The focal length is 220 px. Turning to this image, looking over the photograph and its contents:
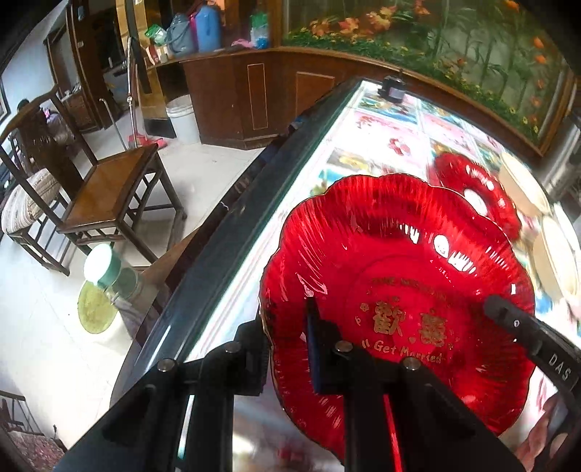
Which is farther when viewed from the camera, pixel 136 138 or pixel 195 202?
pixel 136 138

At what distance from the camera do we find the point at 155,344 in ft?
0.468

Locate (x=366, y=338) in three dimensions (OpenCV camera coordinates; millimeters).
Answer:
(53, 63, 136)

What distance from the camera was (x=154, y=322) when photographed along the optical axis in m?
0.161

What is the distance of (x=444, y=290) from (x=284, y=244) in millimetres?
144

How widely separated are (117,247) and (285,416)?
4.196ft

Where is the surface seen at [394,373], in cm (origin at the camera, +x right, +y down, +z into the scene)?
(4.0, 4.8, 6.7)

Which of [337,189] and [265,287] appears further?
[337,189]

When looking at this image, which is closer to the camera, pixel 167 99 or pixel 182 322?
pixel 182 322

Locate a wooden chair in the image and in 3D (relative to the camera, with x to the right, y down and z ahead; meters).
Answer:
(109, 196), at (-0.632, -0.177, 0.594)

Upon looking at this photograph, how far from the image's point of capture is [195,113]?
1310 mm

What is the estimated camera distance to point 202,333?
0.150 metres

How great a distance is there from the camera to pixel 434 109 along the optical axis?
0.409 meters

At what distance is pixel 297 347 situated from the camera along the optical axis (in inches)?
4.39

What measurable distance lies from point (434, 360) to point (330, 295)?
3.87 inches

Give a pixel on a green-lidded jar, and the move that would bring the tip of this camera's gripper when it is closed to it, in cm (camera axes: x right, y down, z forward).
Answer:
(109, 268), offset (-25.4, -0.2, 11.3)

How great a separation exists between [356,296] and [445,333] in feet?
0.277

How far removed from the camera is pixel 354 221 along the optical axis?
0.545 ft

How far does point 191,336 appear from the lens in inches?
5.82

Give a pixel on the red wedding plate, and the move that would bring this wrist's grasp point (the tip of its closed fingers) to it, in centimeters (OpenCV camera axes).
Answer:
[399,291], offset (8.6, 0.0, 2.4)
